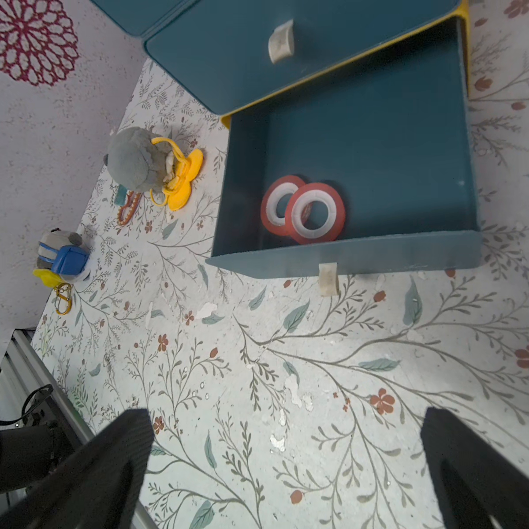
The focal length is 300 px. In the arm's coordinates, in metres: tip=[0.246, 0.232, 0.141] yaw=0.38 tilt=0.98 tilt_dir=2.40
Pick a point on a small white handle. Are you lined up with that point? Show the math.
Small white handle: at (282, 42)
Where the gripper would land if lowered vertically: (393, 407)
Error right in the image: about -0.007 m
Error up in the image: about 0.180 m
Image right, in the arm's axes = (cos(yaw), sin(yaw)) = (cos(0.38), sin(0.38)) = (0.929, 0.371)
Image up, in the arm's axes = (-sin(yaw), cos(yaw)) = (-0.371, 0.929)
Move = error right * image right + error up * image up = -0.007 * (0.929, 0.371) + 0.180 * (-0.371, 0.929) = (-0.073, 0.165) m
Goal = tip + move = (0.246, 0.232) + (-0.073, 0.165) = (0.173, 0.397) m
Distance to move = sqrt((-0.073)^2 + 0.165^2) = 0.180 m
Lined up (within 0.02 m)? 0.180 >= 0.02, so no
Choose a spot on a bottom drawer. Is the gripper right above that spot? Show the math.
Bottom drawer: at (367, 131)
Where the gripper would land if lowered vertically: (393, 407)
Error right in the image: about 0.006 m (as if seen from straight overhead; perspective puts the point's pixel left of the landing spot)
Error up in the image: about 0.209 m
Image right, in the arm's axes = (cos(yaw), sin(yaw)) = (cos(0.38), sin(0.38)) = (0.929, 0.371)
Image up, in the arm's axes = (-sin(yaw), cos(yaw)) = (-0.371, 0.929)
Move = error right * image right + error up * image up = 0.006 * (0.929, 0.371) + 0.209 * (-0.371, 0.929) = (-0.072, 0.196) m
Goal = tip + move = (0.246, 0.232) + (-0.072, 0.196) = (0.174, 0.428) m
Distance to move = sqrt((-0.072)^2 + 0.196^2) = 0.209 m
Lined up (within 0.02 m)? 0.209 >= 0.02, so no
